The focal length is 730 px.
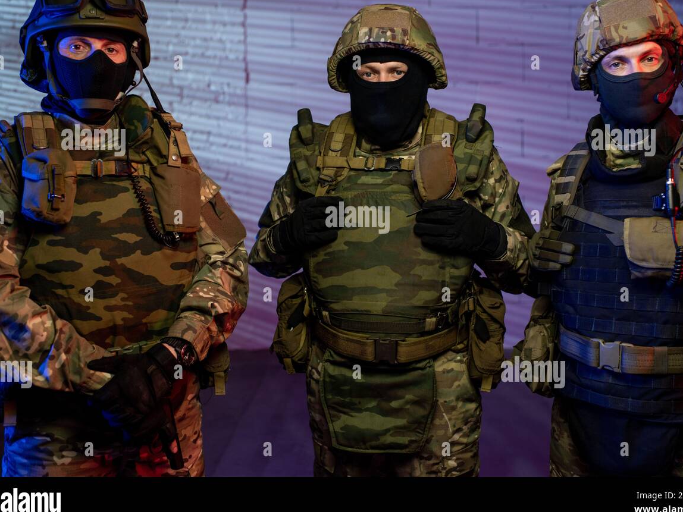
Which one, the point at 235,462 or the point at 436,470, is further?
the point at 235,462

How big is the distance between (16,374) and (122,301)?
374 mm

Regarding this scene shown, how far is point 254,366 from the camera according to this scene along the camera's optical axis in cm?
545

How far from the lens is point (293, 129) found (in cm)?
276

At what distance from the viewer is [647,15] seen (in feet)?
7.44

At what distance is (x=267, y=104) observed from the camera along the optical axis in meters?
5.14

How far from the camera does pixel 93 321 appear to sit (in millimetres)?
2312

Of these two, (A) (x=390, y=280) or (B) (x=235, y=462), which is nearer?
(A) (x=390, y=280)

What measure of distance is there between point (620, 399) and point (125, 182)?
174 cm

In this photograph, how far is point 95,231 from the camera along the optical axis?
230 cm

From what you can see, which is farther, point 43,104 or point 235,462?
point 235,462

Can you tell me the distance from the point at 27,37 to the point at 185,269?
2.98ft

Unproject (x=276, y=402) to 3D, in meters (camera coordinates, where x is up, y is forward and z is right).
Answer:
(-0.95, 4.76, -0.42)

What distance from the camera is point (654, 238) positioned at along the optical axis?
2223 millimetres

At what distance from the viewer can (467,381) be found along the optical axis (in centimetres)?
254

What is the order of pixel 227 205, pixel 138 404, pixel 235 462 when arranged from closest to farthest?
pixel 138 404 → pixel 227 205 → pixel 235 462

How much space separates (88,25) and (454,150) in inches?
49.5

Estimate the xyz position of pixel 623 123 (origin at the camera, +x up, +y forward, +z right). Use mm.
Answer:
(437, 2384, 933)

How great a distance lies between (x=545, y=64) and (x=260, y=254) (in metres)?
2.88

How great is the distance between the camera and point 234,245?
256 cm

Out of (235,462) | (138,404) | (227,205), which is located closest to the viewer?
(138,404)

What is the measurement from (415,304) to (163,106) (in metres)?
3.42

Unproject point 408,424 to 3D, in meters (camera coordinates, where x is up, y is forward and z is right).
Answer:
(-0.57, 2.45, 0.23)
